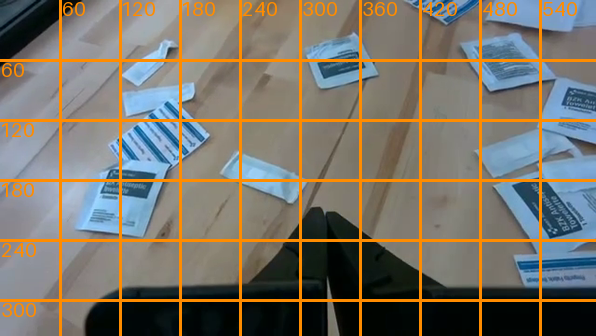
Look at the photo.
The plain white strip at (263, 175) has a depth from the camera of 21.3 centimetres.
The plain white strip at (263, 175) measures 2.1 centimetres across.
